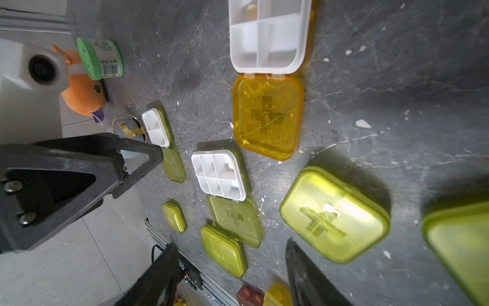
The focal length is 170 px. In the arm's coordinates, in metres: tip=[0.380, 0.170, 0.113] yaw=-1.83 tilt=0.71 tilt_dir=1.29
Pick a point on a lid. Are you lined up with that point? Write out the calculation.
Lid: at (342, 223)
Spot straight below the gripper: (300, 179)
Offset right in the picture ~ 0.040 m
Offset up in the picture ~ -0.025 m
Picture right, in the arm's axes = (cos(yaw), sin(yaw)) = (cos(-1.83), sin(-1.83)) = (-0.256, -0.967)
Picture up, in the arm's axes = (-sin(yaw), cos(yaw)) = (0.967, -0.256)
Move = offset right * picture right + offset up * picture up = 0.040 * (-0.256, -0.967) + (-0.025) * (0.967, -0.256) = (-0.034, -0.032) m
Target = tip + move = (0.380, 0.170) + (-0.034, -0.032) = (0.346, 0.138) m
Length of the move = sqrt((-0.034)**2 + (-0.032)**2) = 0.047 m
Lined up (within 0.02 m)? 0.047 >= 0.02, so no
